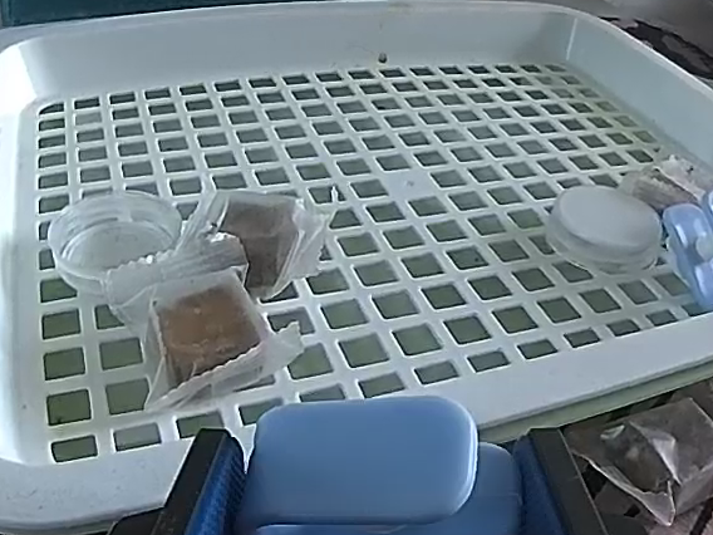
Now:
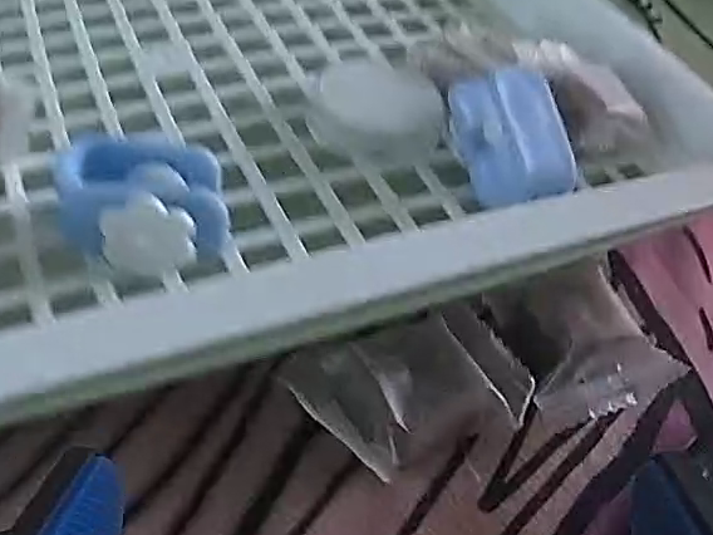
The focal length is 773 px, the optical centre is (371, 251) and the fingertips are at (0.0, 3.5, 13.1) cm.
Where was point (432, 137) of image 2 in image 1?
[652, 254]
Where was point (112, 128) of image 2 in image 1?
[379, 241]
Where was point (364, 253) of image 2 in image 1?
[622, 342]
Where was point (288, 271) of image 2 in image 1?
[561, 359]
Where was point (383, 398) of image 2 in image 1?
[661, 460]
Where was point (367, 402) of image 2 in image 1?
[646, 464]
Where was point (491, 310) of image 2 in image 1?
out of view
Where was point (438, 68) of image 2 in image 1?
[651, 194]
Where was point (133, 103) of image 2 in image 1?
[391, 220]
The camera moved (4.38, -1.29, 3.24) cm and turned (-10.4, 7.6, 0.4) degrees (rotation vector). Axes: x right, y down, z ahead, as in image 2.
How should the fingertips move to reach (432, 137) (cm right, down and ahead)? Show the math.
Match in image 1: (652, 254)
Lens distortion: too large to triangulate
Estimated depth ~ 21.9 cm
Right of the camera = (x - centre x) * depth / focal length = (432 - 371) * 21.9 / 773 = 1.7 cm
Down from the camera = (y - centre y) * depth / focal length = (137 - 251) * 21.9 / 773 = -3.2 cm
Offset = (right, down, depth) - fingertips = (1.7, -3.2, 21.9) - (0.0, 3.5, 13.1) = (1.7, -6.7, 8.8) cm
Between the fingers? no
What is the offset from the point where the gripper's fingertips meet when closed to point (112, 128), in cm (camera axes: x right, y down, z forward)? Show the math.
Match in image 1: (379, 241)
Lens distortion: too large to triangulate
Estimated depth ~ 21.1 cm
Right of the camera ~ -7.4 cm
Down from the camera ~ -3.5 cm
Offset = (right, down, depth) - fingertips = (-7.4, -3.5, 21.1) - (0.0, 3.5, 13.1) = (-7.4, -7.0, 8.0) cm
Between the fingers? no
